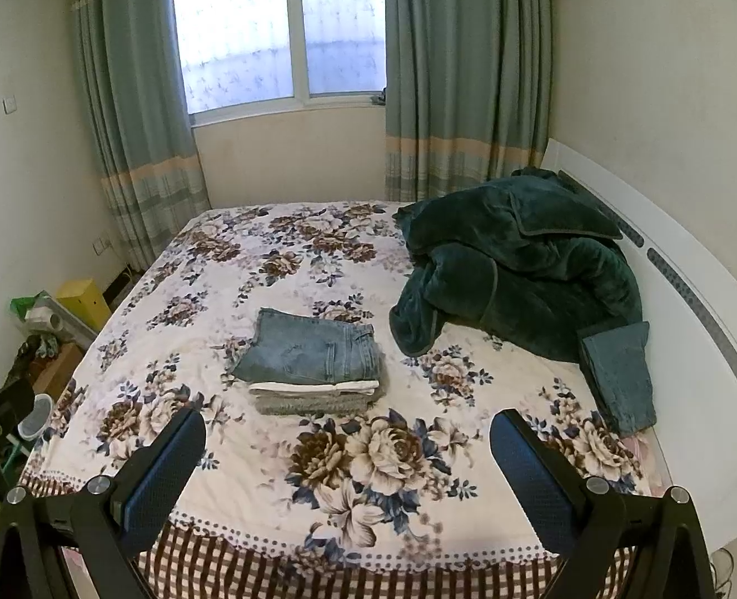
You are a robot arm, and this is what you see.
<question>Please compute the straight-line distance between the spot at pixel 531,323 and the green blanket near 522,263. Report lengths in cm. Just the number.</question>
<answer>17.5</answer>
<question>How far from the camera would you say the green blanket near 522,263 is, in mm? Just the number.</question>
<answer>940</answer>
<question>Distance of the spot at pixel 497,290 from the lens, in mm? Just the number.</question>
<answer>908</answer>
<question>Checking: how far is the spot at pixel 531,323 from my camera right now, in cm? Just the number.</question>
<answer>91.3</answer>
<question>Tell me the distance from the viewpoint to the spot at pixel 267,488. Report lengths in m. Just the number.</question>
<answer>0.627</answer>
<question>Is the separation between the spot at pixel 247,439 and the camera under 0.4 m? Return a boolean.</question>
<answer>False</answer>
